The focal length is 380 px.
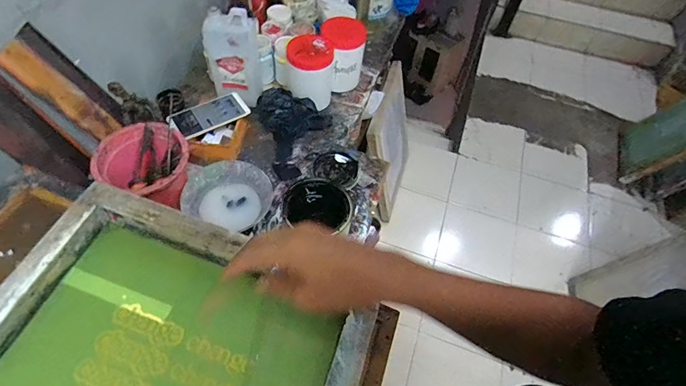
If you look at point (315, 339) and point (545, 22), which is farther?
point (545, 22)

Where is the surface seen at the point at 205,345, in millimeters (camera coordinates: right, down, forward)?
(-163, 181, 446)

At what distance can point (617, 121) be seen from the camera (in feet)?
6.903

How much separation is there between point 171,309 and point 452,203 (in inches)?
59.49

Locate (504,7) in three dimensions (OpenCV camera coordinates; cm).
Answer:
(98.2, -113.5, 242.3)

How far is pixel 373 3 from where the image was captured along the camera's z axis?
1.025m

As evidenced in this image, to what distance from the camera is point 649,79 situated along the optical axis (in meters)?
2.162

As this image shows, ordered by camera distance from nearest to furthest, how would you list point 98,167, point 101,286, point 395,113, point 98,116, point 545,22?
point 101,286
point 98,167
point 98,116
point 395,113
point 545,22

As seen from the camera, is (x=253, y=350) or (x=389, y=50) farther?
(x=389, y=50)

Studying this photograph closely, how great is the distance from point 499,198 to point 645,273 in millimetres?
593

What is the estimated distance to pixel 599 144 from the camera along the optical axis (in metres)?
2.237

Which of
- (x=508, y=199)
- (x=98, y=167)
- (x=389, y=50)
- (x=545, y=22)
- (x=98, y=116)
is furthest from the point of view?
(x=545, y=22)

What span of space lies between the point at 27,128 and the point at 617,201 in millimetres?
2099

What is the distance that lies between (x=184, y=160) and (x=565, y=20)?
2.335 meters

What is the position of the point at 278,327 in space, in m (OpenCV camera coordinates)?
(-0.079, 0.161, 0.456)

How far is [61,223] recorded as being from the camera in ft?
1.562

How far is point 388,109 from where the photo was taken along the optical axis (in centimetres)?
141.5

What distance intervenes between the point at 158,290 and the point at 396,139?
1.182 meters

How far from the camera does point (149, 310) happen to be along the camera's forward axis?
18.13 inches

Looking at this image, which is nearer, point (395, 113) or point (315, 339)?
point (315, 339)

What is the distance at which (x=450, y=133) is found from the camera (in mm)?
2685

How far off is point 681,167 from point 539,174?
1.691 feet

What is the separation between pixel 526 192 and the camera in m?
1.819
